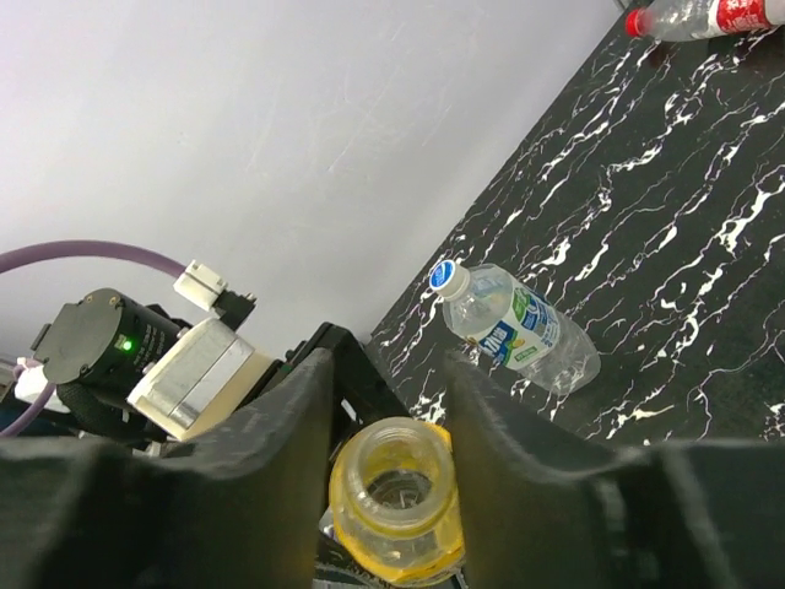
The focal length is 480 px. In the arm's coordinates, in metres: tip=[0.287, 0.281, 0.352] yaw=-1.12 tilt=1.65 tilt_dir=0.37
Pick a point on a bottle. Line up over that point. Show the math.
Bottle: pixel (499, 315)
Where the gripper would land: (775, 587)
Offset right in the picture ≈ -0.063 m
Offset up in the picture ≈ 0.185 m
Picture right, in the arm's axes = (cos(yaw), sin(yaw)) = (cos(-1.12), sin(-1.12)) = (0.436, -0.900)
Picture up, in the arm's axes = (-sin(yaw), cos(yaw)) = (0.900, 0.436)
Move = offset right × picture right + offset up × picture up = -0.063 × (0.436, -0.900) + 0.185 × (0.900, 0.436) = (0.139, 0.137) m
New position = tip + move = (0.287, 0.281) + (0.139, 0.137) = (0.426, 0.418) m
Distance to move = √(0.139² + 0.137²) = 0.195 m
Lined up already (within 0.02 m)? 0.195 ≥ 0.02, so no
